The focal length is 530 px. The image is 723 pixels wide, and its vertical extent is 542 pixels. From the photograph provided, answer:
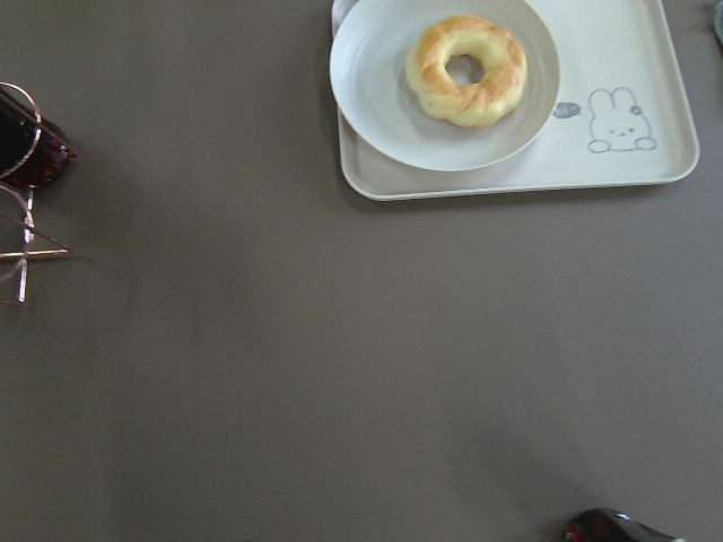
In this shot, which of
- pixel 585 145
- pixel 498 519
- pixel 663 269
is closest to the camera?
pixel 498 519

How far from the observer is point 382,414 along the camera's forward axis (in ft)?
1.331

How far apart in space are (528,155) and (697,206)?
0.150 meters

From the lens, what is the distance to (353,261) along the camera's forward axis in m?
0.438

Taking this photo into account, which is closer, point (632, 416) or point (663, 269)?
point (632, 416)

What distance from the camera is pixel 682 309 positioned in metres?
0.426

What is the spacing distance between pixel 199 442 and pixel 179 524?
59 mm

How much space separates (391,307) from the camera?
42.8 centimetres

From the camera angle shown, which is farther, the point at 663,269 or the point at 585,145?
the point at 585,145

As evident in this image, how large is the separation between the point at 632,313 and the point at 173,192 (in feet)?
1.301

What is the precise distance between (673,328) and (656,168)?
140mm

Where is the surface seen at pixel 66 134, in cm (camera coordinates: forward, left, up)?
(47.0, 26.6, 12.5)

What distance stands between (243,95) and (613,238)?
349 millimetres

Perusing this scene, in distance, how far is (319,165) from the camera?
1.511ft

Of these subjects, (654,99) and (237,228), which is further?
(654,99)

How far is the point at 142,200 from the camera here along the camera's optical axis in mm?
453

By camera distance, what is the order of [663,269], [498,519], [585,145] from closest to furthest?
[498,519] → [663,269] → [585,145]

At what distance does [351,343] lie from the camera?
1.379 feet

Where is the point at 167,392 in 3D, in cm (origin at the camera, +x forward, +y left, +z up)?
(41.1, 15.2, -9.2)

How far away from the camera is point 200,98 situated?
47.9 cm

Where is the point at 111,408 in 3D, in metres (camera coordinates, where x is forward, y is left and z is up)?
(0.408, 0.195, -0.104)

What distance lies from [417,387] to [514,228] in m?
0.158

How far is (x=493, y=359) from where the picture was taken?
41.7cm
